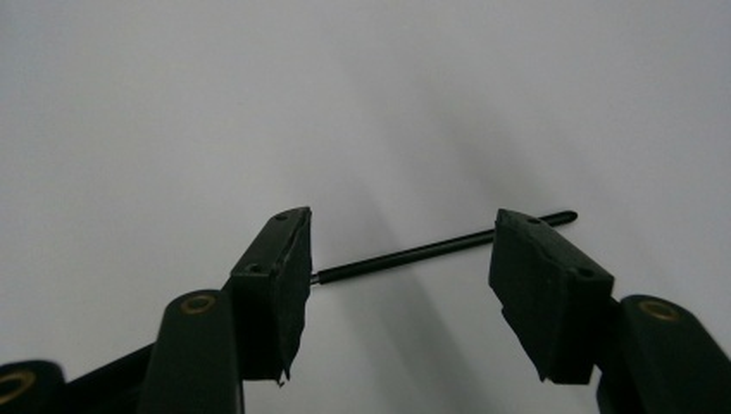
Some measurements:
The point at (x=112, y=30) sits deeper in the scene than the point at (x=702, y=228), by 0.031 meters.
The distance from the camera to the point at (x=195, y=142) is 0.172 meters.
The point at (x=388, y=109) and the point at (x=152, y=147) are 0.110 meters apart.
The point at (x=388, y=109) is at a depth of 0.176 meters.
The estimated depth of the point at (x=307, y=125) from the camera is 0.174 meters.
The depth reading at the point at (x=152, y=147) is 0.171 meters.
